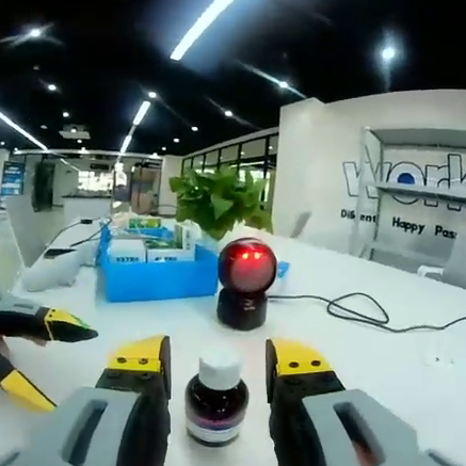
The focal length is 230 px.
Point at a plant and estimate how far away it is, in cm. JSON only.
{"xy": [218, 202], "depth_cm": 65.5}
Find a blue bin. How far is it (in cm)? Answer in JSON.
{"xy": [167, 279], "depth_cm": 39.7}
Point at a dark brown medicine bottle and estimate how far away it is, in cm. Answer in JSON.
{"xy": [218, 395], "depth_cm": 12.4}
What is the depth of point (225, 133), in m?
5.013
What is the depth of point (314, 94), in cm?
265.9
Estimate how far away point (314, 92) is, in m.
2.639
